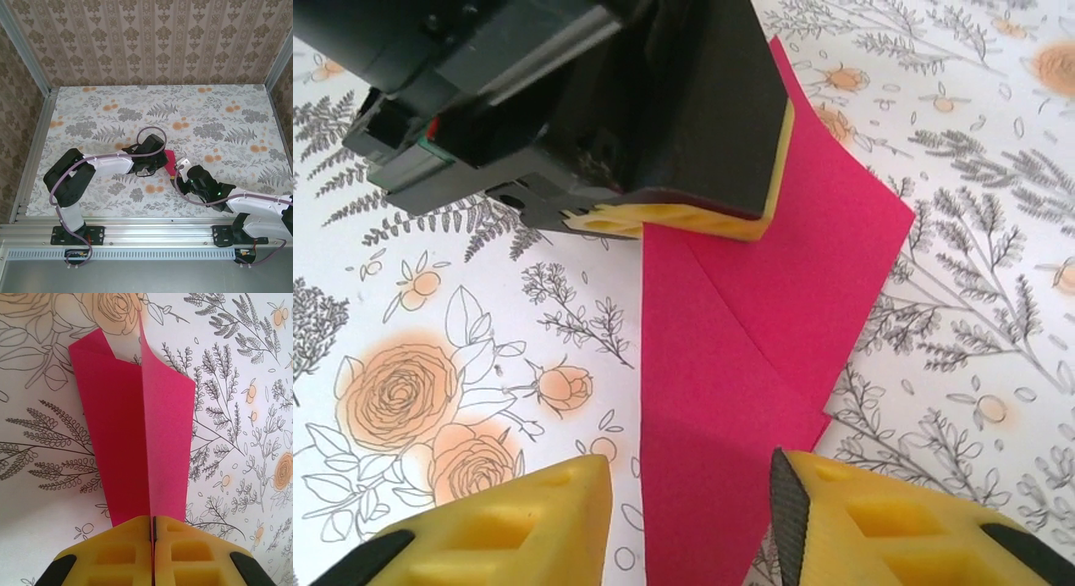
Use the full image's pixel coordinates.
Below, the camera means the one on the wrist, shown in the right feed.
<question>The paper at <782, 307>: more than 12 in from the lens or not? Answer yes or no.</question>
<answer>no</answer>
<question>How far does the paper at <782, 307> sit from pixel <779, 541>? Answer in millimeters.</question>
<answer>93 mm</answer>
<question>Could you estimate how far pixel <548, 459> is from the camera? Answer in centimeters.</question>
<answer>15.4 cm</answer>
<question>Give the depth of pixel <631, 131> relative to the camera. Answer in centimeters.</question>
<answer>9.3 cm</answer>
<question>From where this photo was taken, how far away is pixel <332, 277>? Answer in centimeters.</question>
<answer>18.8 cm</answer>
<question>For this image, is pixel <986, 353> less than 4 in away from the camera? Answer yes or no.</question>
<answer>no</answer>
